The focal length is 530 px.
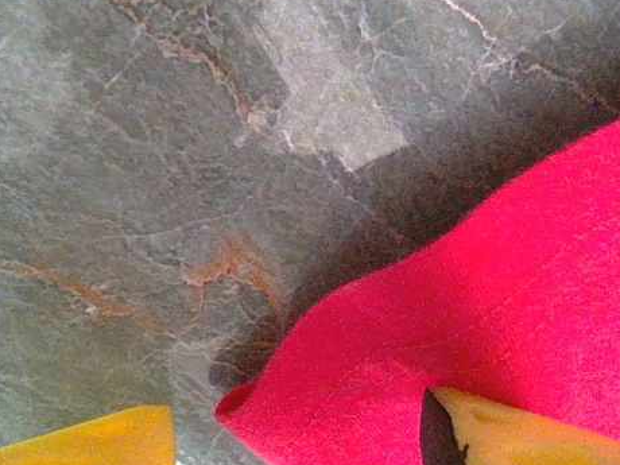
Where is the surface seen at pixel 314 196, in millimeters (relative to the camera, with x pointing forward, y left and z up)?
(90, -1, 6)

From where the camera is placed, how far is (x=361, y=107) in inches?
3.42

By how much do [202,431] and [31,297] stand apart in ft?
0.135

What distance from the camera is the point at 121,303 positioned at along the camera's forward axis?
88mm

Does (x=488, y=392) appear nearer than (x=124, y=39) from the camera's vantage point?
No

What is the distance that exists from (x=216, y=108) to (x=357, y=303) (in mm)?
39

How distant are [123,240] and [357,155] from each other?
0.041 metres

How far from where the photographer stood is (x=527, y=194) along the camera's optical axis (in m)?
0.086

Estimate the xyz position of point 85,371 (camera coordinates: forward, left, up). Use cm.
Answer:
(9.0, 3.9, -2.4)

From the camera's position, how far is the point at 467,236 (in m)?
0.087

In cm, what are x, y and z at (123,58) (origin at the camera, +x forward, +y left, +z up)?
(7.5, 2.7, 2.5)

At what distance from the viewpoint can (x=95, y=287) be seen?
86 millimetres

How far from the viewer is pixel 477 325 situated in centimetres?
9.1

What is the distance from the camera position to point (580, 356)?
0.321 feet

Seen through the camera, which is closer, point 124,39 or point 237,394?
point 124,39

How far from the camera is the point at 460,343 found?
0.092 metres

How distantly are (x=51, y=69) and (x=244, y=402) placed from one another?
63 millimetres

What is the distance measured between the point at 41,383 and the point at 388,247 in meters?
0.065

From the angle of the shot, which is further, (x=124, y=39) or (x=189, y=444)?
(x=189, y=444)

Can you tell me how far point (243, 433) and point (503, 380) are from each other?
1.86 inches

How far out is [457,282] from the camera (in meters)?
0.089
